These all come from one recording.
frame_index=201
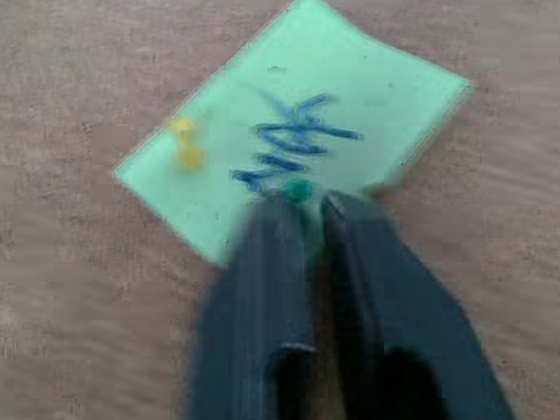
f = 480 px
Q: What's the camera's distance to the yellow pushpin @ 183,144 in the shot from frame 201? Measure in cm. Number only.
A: 11.7
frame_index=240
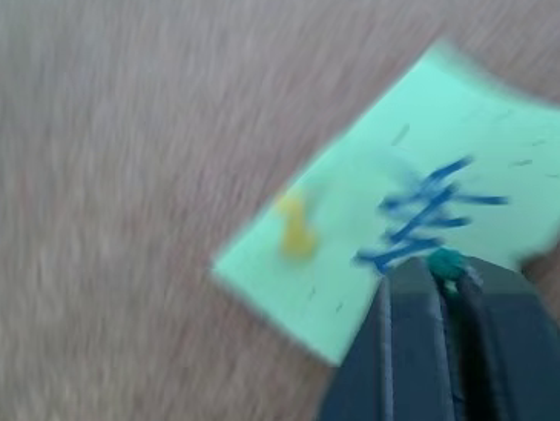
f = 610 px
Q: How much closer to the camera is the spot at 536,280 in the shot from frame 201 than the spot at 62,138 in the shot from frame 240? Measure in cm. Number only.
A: 5.8
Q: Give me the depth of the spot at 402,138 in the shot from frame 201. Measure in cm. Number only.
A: 11.5
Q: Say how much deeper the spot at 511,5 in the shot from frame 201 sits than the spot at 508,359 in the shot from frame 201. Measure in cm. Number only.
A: 4.3
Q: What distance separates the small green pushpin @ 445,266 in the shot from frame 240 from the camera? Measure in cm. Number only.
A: 9.5
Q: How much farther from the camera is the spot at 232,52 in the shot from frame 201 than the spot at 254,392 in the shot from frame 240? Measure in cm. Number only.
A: 2.4
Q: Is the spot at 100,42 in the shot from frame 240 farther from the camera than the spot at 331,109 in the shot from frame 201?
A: Yes.
